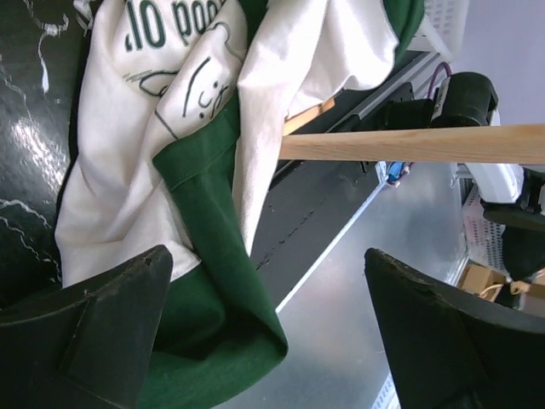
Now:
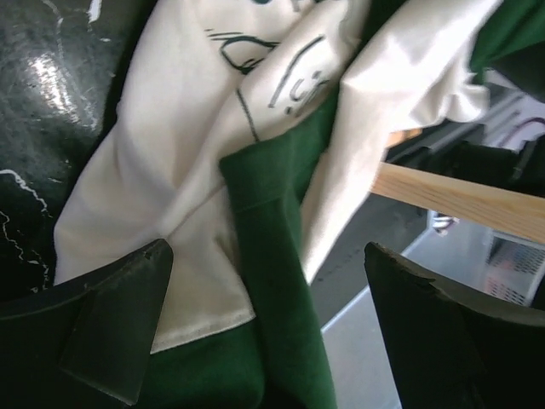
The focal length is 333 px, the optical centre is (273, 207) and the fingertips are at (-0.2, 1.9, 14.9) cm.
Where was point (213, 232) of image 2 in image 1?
[162, 209]
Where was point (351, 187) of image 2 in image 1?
[262, 158]
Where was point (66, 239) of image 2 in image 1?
[64, 239]
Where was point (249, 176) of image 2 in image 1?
[173, 165]
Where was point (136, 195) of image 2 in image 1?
[104, 198]
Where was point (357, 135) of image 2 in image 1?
[257, 120]
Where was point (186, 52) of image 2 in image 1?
[112, 95]
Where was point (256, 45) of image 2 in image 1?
[166, 76]
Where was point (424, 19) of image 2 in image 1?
[276, 28]
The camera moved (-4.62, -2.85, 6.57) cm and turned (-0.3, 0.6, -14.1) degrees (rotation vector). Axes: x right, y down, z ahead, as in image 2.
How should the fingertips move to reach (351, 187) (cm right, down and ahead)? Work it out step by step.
In image 1: (262, 158)
Lens distortion: small
Corrected for the turn = (262, 158) rotated by (0.3, -0.6, 14.1) degrees = (271, 155)
Shift in x = 271 − 351 = -80 px
Pixels from centre = 271 − 273 = -2 px
Depth = (focal length × move right − pixels from centre × move ahead) ÷ shift = (333 × (-4.62) − (-2) × 6.57) ÷ (-80) = (-1538.46 − (-13.14)) ÷ (-80) = -1525.32 ÷ (-80) = 19.1 cm
Right of the camera = (x − centre x) × depth ÷ focal length = (351 − 273) × 19.1 ÷ 333 = 4.5 cm
Down from the camera = (y − centre y) × depth ÷ focal length = (187 − 207) × 19.1 ÷ 333 = -1.1 cm
Offset = (right, down, depth) − fingertips = (4.5, -1.1, 19.1) − (-0.2, 1.9, 14.9) = (4.7, -3.0, 4.2) cm
Between the fingers? no
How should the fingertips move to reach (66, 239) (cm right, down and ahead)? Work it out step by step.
In image 1: (64, 239)
Lens distortion: small
Corrected for the turn = (64, 239) rotated by (0.3, -0.6, 14.1) degrees = (58, 185)
Shift in y = 185 − 239 = -54 px
Pixels from centre = 185 − 207 = -22 px
Depth = (focal length × move down − pixels from centre × move ahead) ÷ shift = (333 × (-2.85) − (-22) × 6.57) ÷ (-54) = (-949.05 − (-144.54)) ÷ (-54) = -804.51 ÷ (-54) = 14.9 cm
Right of the camera ≈ -9.4 cm
Down from the camera ≈ 1.5 cm
Offset = (right, down, depth) − fingertips = (-9.4, 1.5, 14.9) − (-0.2, 1.9, 14.9) = (-9.2, -0.4, 0.0) cm
Between the fingers? no
